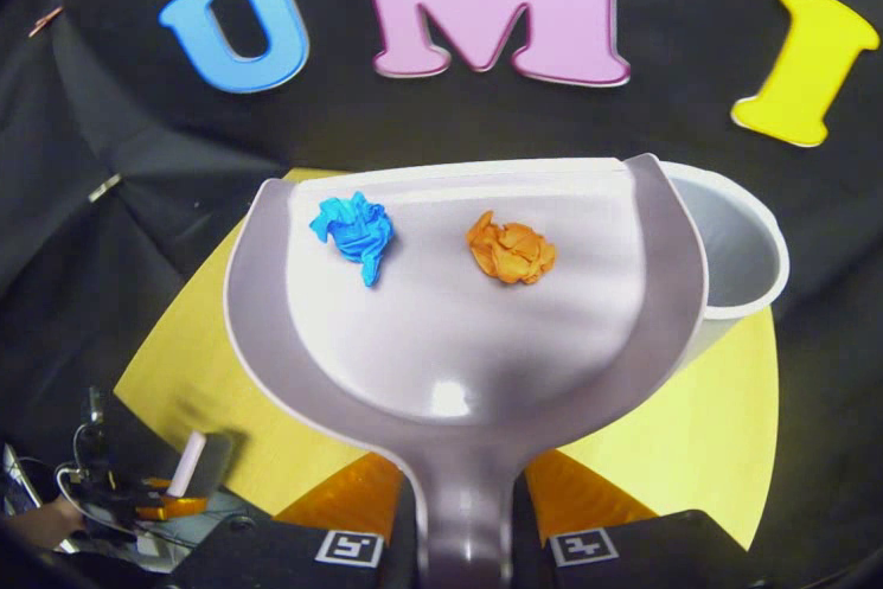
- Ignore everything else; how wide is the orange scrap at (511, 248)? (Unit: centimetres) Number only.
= 4.2
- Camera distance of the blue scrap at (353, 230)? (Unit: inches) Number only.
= 6.9
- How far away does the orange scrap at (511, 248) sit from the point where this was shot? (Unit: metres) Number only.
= 0.166
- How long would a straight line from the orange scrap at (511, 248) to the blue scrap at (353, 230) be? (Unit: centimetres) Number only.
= 7.5
